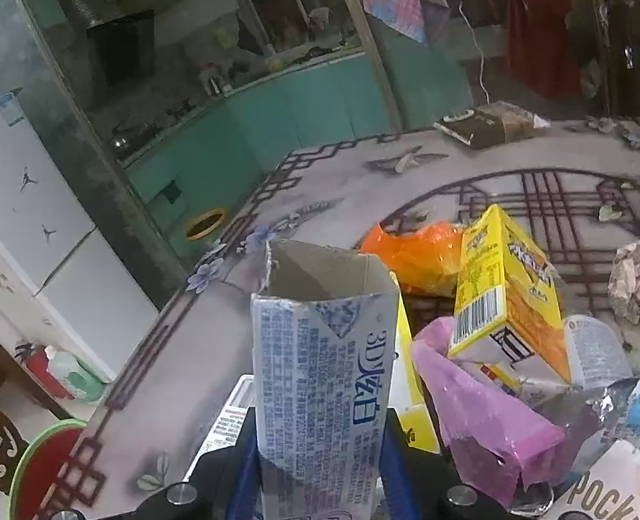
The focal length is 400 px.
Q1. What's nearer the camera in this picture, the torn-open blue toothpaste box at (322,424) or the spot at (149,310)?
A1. The torn-open blue toothpaste box at (322,424)

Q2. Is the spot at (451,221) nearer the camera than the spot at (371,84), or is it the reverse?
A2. The spot at (451,221)

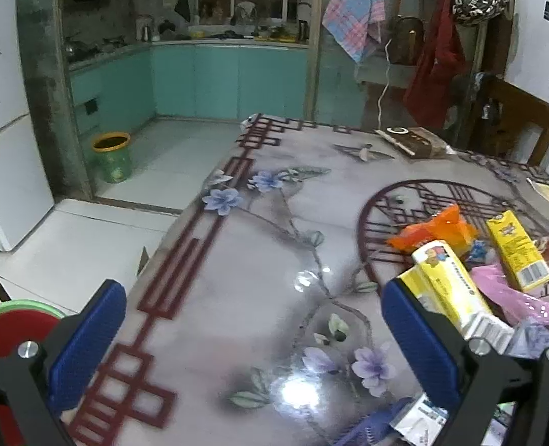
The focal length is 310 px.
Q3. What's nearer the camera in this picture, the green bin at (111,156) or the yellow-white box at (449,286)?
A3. The yellow-white box

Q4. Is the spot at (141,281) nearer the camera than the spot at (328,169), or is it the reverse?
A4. The spot at (141,281)

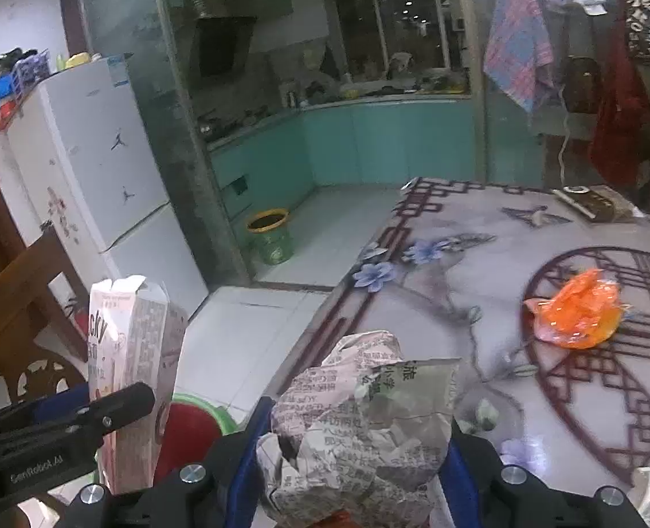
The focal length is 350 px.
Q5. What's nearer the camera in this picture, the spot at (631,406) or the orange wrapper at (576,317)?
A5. The spot at (631,406)

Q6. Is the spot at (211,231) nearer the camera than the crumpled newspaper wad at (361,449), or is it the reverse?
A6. The crumpled newspaper wad at (361,449)

